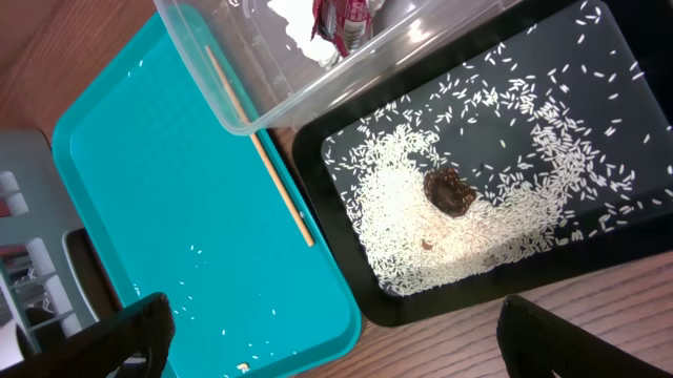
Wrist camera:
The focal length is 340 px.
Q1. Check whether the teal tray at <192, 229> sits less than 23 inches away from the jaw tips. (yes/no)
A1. Yes

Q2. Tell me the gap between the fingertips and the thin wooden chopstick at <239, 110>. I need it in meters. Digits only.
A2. 0.209

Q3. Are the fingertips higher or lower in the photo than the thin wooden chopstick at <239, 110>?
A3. Lower

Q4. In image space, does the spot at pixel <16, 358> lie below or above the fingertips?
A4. Below

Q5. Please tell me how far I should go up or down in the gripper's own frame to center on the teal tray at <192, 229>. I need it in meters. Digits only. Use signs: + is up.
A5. -0.139

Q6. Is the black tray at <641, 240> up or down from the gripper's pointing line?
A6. down

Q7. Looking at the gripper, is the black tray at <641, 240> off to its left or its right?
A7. right

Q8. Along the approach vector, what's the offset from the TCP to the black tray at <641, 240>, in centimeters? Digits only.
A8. 12.9

